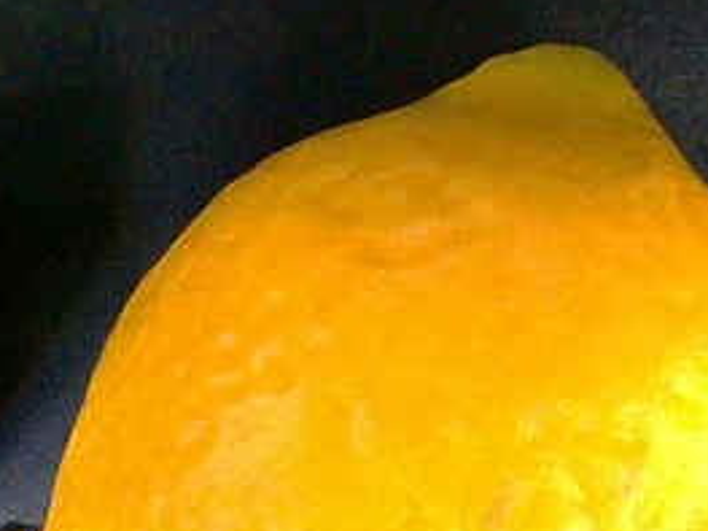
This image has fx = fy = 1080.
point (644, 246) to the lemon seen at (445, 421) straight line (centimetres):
1.8
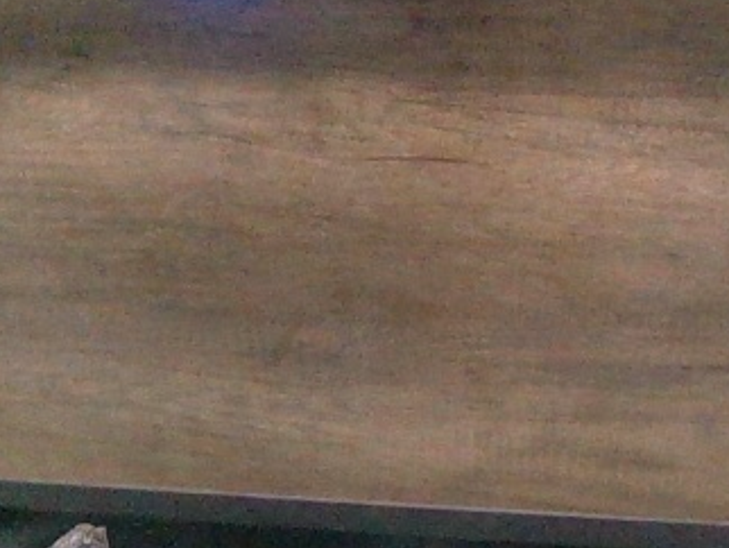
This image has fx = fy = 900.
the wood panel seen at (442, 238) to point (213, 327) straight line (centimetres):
16.7
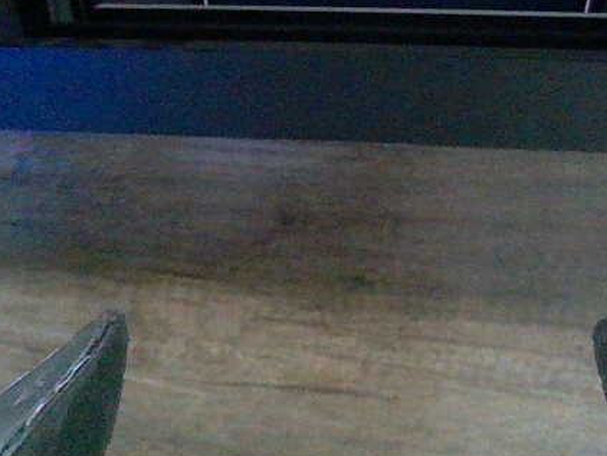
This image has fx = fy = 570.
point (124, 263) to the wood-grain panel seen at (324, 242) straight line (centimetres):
10.1
